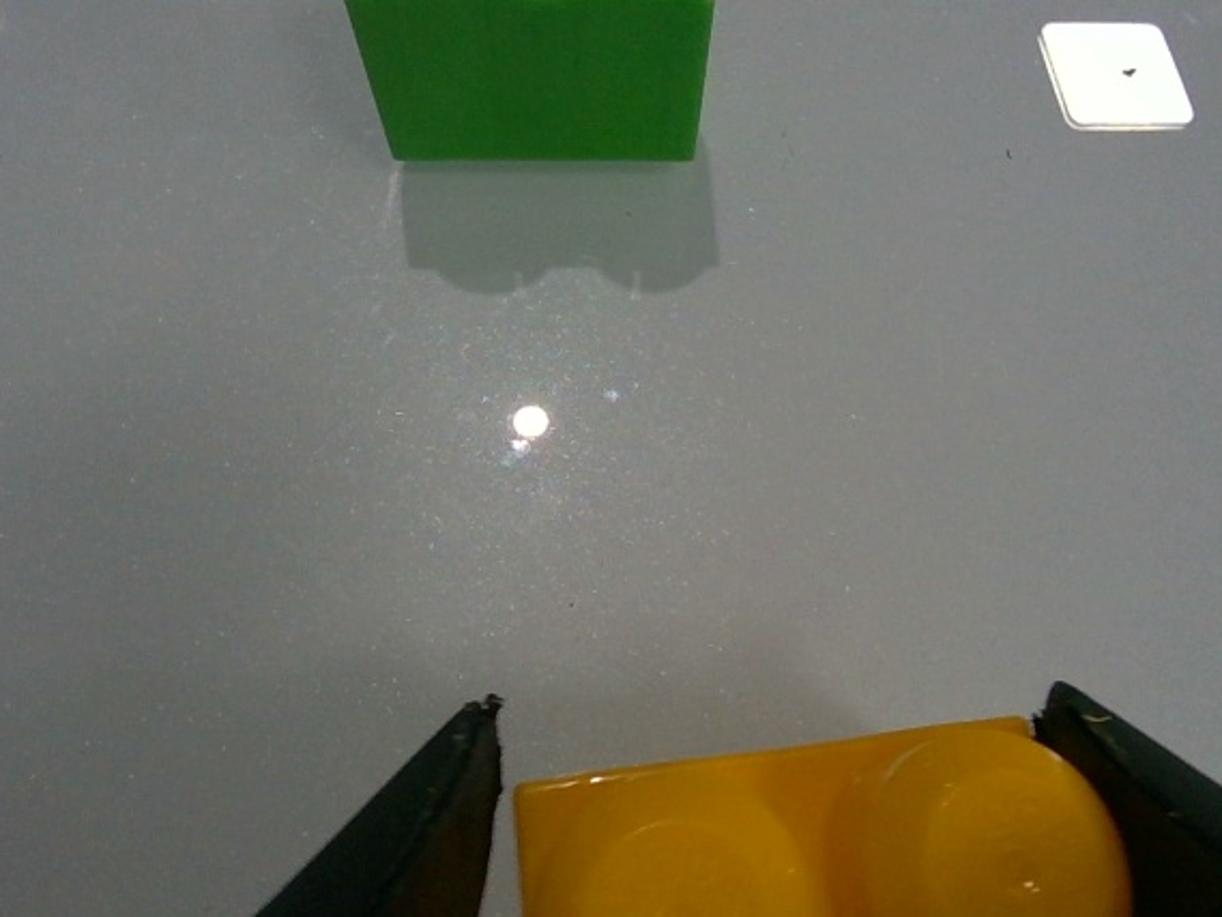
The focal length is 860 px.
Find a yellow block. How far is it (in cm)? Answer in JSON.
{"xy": [928, 868], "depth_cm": 7.9}
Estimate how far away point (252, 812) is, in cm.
13.3
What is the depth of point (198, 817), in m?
0.133
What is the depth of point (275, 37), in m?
0.190
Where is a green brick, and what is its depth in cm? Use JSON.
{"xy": [531, 69], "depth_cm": 15.5}
